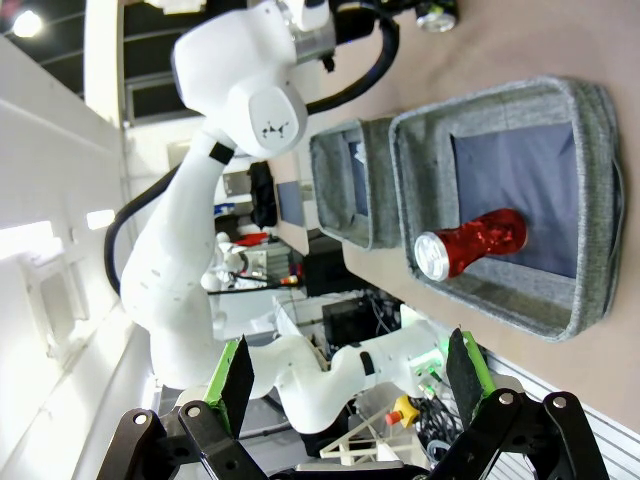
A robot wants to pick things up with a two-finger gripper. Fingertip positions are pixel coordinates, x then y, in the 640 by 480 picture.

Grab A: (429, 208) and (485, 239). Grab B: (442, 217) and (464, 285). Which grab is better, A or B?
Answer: B

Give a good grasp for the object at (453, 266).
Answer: [[446, 217], [461, 284]]

